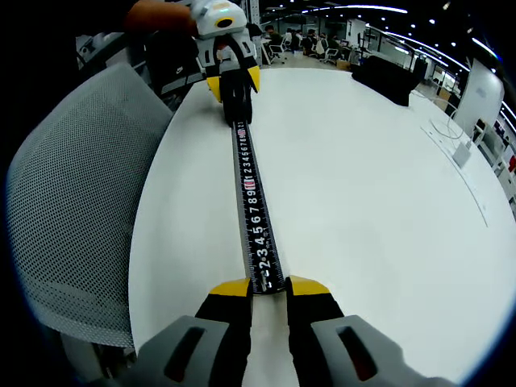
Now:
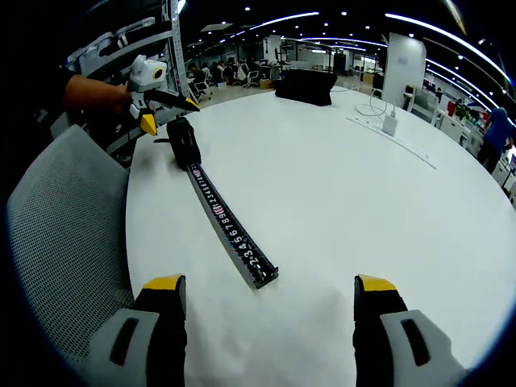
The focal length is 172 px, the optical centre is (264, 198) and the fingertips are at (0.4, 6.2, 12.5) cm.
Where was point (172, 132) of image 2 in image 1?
[224, 81]
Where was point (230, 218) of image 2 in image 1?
[259, 199]
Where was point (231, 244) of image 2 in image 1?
[248, 233]
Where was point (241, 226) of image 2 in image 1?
[267, 216]
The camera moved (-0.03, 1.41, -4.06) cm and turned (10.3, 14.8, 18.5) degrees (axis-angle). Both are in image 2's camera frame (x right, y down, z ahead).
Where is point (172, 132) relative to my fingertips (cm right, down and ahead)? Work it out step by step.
In image 1: (224, 81)
Lens distortion: too large to triangulate
Depth by eye: about 24.7 cm
Right of the camera: about -15.7 cm
Down from the camera: about -11.2 cm
From the fingertips = (right, down, depth) - fingertips = (-15.7, -11.2, 24.7) - (0.4, 6.2, 12.5) = (-16.1, -17.4, 12.2) cm
Between the fingers? no
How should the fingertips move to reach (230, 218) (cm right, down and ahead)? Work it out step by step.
In image 1: (259, 199)
Lens distortion: small
Without the rotation = (259, 199) rotated by (-10.3, -14.8, -18.5) degrees = (219, 240)
Shift in y = 240 - 218 = 22 px
Pixels from centre = 240 - 198 = 42 px
Depth = (focal length * move down - pixels from centre * move ahead) / shift = (172 * 1.41 - 42 * (-4.06)) / 22 = (242.52 - (-170.52)) / 22 = 413.04 / 22 = 18.8 cm
Right of the camera = (x - centre x) * depth / focal length = (230 - 264) * 18.8 / 172 = -3.7 cm
Down from the camera = (y - centre y) * depth / focal length = (218 - 198) * 18.8 / 172 = 2.2 cm
From the fingertips = (right, down, depth) - fingertips = (-3.7, 2.2, 18.8) - (0.4, 6.2, 12.5) = (-4.1, -4.0, 6.3) cm
Between the fingers? no
